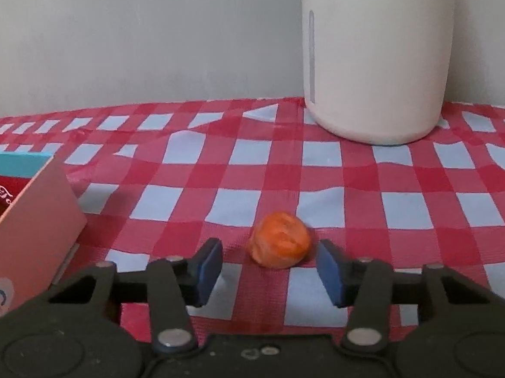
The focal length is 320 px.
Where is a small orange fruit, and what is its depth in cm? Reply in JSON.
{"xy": [279, 239], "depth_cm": 15.5}
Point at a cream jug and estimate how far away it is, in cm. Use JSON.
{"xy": [377, 23], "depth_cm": 19.4}
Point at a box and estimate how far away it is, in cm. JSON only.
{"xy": [36, 217], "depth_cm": 14.3}
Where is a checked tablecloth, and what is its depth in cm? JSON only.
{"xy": [408, 204], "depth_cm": 19.2}
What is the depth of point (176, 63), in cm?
36.5
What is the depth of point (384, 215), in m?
0.187
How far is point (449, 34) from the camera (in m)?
0.207
